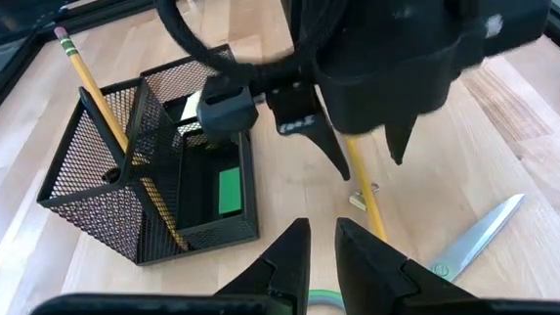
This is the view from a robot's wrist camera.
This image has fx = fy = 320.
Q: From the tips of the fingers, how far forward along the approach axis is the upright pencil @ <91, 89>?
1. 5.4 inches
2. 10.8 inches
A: 1
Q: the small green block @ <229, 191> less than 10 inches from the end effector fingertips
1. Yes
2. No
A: 1
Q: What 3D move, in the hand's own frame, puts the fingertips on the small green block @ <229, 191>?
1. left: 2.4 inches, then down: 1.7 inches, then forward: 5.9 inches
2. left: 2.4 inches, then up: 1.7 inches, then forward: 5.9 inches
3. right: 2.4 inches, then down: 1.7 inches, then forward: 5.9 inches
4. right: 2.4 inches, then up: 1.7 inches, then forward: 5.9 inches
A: 1
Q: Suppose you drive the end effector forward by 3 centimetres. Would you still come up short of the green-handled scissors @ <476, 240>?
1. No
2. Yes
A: 2
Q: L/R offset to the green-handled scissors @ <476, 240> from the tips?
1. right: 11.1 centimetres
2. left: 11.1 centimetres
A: 1
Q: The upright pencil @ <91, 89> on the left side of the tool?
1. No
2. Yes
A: 2
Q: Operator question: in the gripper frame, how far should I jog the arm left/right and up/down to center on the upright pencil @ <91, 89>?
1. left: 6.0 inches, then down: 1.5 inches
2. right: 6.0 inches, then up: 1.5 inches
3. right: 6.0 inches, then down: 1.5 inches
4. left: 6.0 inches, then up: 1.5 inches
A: 4
